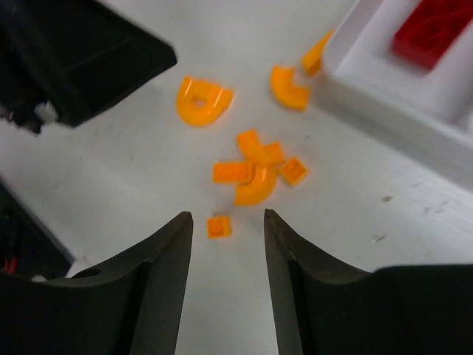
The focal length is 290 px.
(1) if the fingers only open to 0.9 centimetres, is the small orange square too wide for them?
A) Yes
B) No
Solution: A
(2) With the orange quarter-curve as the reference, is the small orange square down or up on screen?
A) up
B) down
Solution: B
